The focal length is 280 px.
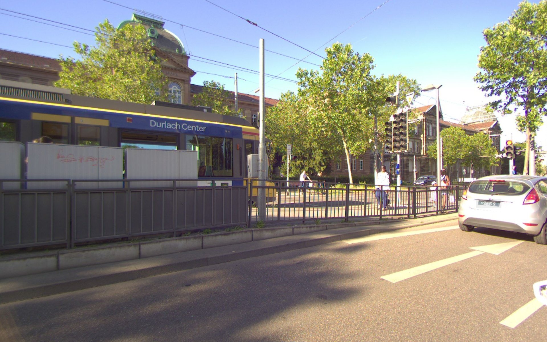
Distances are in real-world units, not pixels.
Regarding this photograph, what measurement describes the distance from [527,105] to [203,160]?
828 inches

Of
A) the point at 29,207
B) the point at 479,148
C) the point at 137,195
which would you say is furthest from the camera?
the point at 479,148

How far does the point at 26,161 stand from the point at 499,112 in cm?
2451

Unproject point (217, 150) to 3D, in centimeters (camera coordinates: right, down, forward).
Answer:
(-211, -78, 1015)

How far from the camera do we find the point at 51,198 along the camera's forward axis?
3.81 metres

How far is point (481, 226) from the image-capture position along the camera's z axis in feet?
24.9

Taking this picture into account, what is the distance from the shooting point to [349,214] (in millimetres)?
8448

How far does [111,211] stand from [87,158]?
83cm

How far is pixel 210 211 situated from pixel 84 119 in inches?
181

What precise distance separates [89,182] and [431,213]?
9628mm

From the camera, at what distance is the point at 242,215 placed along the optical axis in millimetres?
5515

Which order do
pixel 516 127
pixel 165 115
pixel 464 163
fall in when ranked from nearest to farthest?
pixel 165 115
pixel 516 127
pixel 464 163

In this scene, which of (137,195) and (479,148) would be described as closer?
(137,195)

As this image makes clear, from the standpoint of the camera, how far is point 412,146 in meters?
69.8

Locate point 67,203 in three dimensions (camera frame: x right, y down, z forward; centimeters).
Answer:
(-298, 42, 401)

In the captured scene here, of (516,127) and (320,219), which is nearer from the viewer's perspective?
(320,219)

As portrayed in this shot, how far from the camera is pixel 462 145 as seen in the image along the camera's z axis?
6303 cm

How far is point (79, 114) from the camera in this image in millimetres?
7026

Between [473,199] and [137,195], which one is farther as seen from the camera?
[473,199]

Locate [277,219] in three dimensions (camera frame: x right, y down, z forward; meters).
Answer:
(0.06, 1.07, 6.81)

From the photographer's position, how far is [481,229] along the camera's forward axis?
7.24 metres

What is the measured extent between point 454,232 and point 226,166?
21.9 feet

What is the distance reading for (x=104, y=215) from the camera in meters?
4.18
